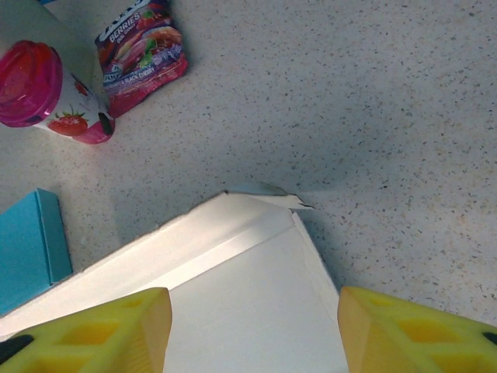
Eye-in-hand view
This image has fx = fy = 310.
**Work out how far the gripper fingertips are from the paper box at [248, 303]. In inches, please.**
7.5 in, roughly.

